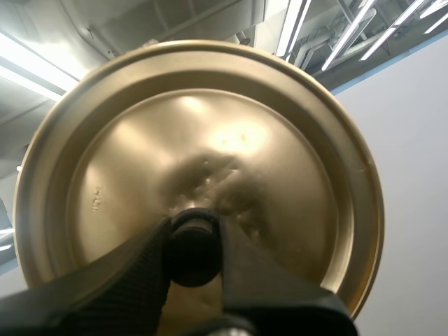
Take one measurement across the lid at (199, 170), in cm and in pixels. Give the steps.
True span ≈ 16.4 cm
Edges: (26, 155), (379, 187)
Span in pixels = √((379 - 26)² + (187 - 155)²) = 354 px
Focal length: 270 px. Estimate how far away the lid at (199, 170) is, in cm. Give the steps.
Distance from the camera = focal length × true span / span in pixels = 270 × 16.4 / 354 = 12.5 cm
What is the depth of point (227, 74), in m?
0.125
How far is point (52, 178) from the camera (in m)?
0.128
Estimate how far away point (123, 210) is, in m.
0.135
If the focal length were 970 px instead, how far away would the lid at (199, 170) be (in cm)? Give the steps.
Distance from the camera = focal length × true span / span in pixels = 970 × 16.4 / 354 = 44.9 cm
